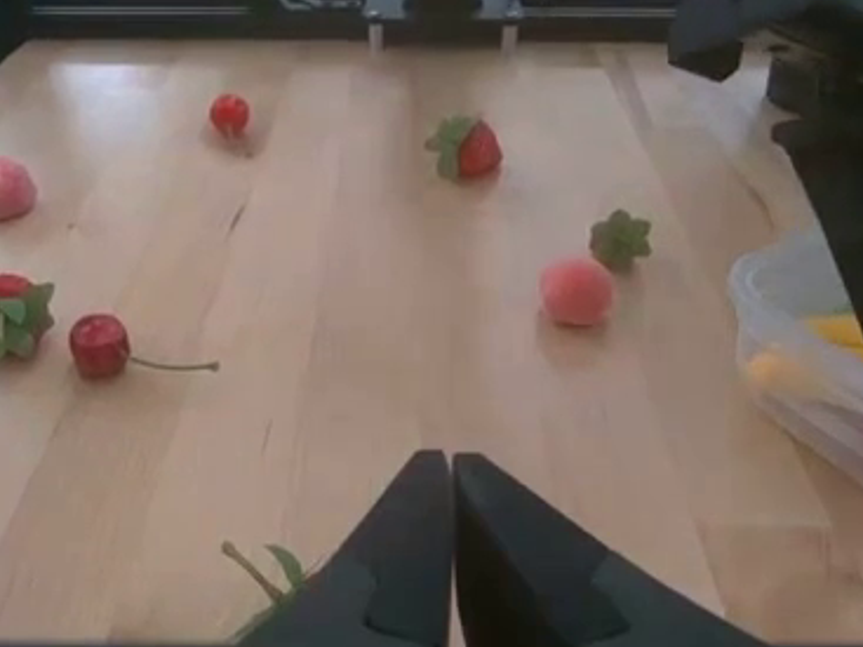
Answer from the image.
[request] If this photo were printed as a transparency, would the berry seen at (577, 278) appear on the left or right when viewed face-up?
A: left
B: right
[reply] B: right
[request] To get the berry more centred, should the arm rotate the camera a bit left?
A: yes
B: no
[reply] B: no
